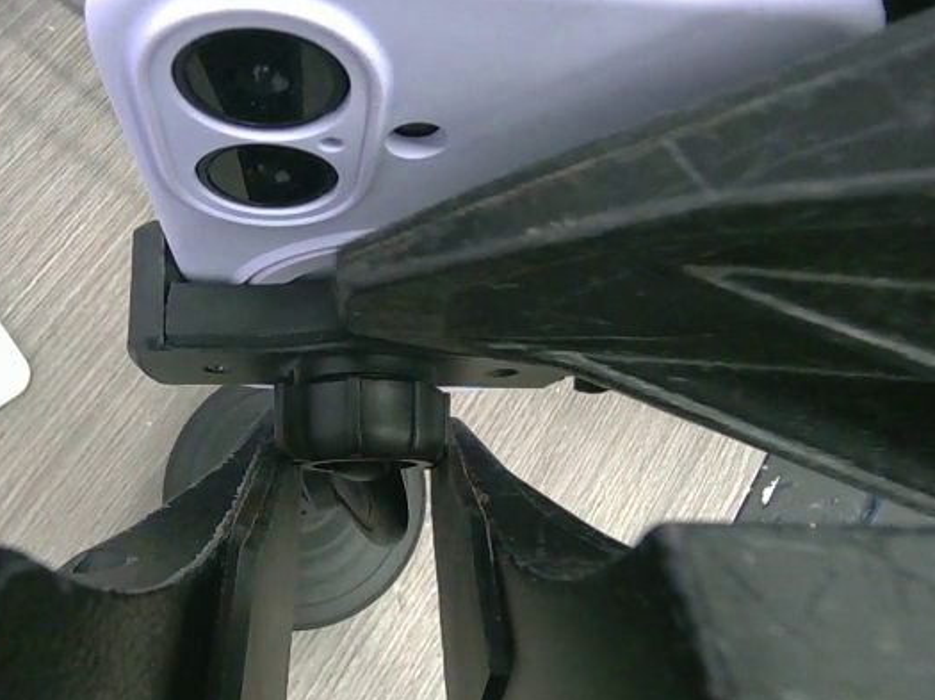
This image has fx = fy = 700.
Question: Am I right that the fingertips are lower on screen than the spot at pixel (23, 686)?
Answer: No

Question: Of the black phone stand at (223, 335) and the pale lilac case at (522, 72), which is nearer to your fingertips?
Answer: The black phone stand

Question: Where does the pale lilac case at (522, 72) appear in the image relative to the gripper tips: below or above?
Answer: Above

